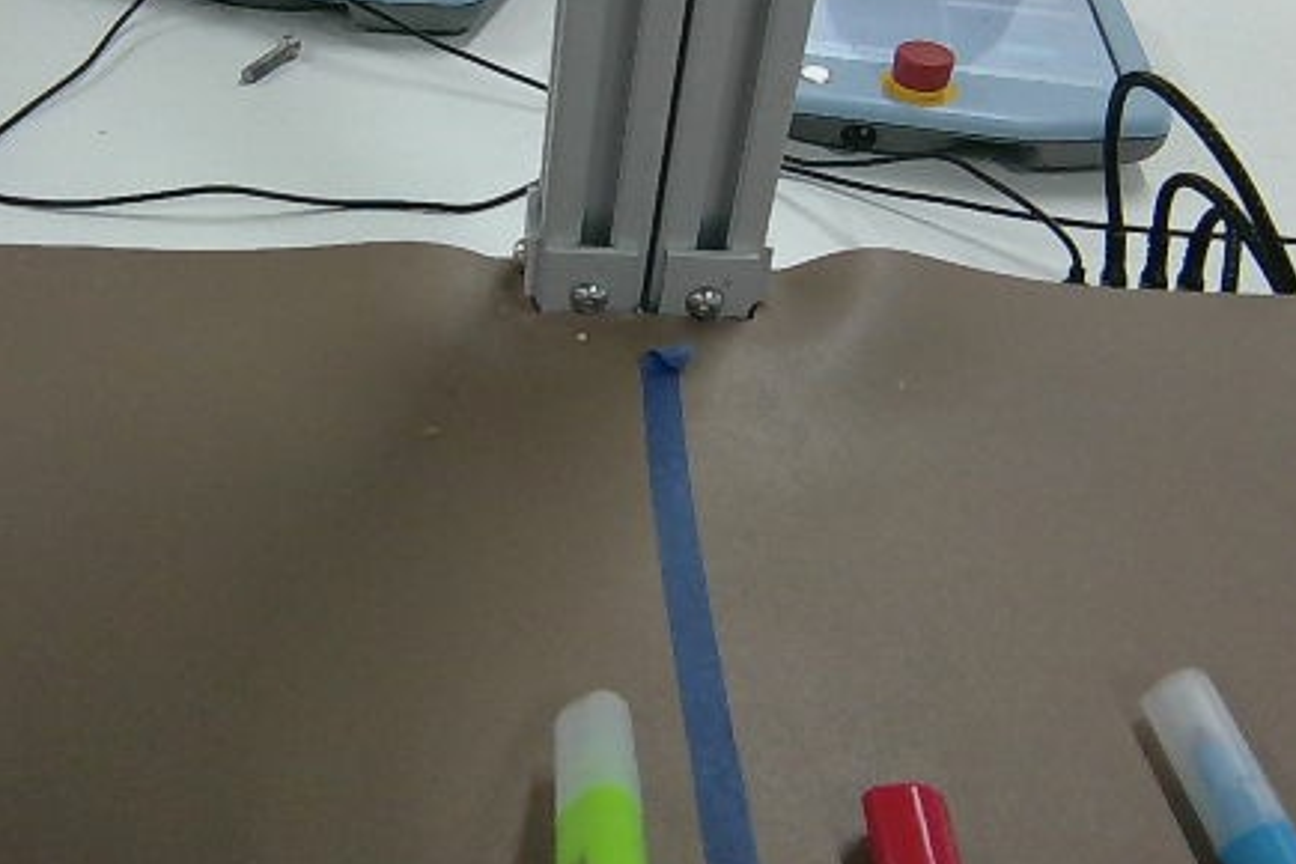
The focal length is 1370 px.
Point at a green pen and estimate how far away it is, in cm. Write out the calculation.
Position in the image: (609, 808)
Endpoints: (555, 828), (642, 828)
Span in the image = 642 − 555 = 87 px
Physical span ≈ 1.5 cm
Depth = focal length × physical span ÷ span in the image = 1370 × 1.5 ÷ 87 = 23.6 cm
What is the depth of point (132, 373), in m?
0.363
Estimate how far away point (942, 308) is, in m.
0.405
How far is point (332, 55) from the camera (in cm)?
74.5
